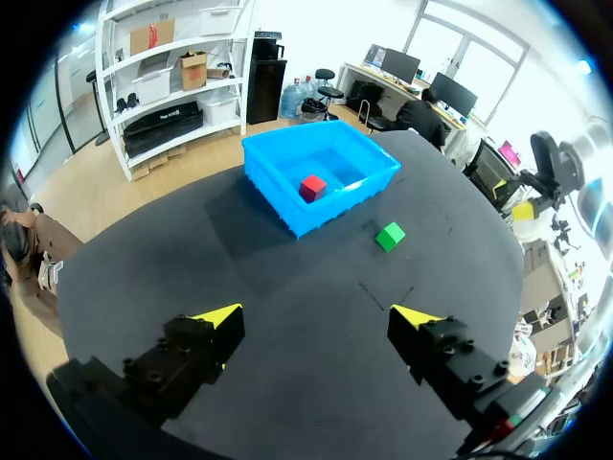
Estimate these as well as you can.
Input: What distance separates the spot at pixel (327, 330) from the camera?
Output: About 9 inches
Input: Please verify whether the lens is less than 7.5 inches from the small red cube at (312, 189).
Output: No
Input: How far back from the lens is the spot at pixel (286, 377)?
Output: About 7 inches
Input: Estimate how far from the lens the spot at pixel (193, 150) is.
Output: About 53 inches
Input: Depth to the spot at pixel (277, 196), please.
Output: About 11 inches
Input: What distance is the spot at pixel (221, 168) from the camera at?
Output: About 51 inches
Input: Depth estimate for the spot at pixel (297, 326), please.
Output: About 8 inches
